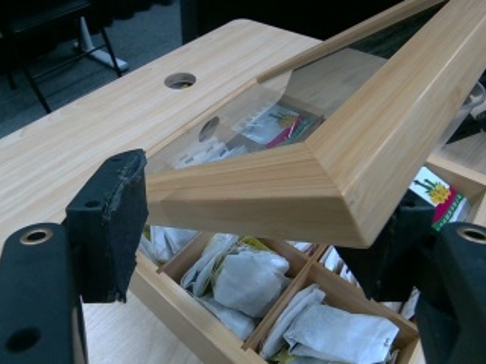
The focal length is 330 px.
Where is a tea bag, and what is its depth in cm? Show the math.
Position in the image: (330, 334)
Opposite edges: (290, 327), (392, 342)
Size in the image = √((392 - 290)² + (342 - 327)²) = 103 px
Physical size ≈ 5.4 cm
Distance from the camera = focal length × physical size / size in the image = 330 × 5.4 / 103 = 17.3 cm
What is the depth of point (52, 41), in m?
2.066
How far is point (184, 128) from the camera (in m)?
0.301
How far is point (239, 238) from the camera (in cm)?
23.2
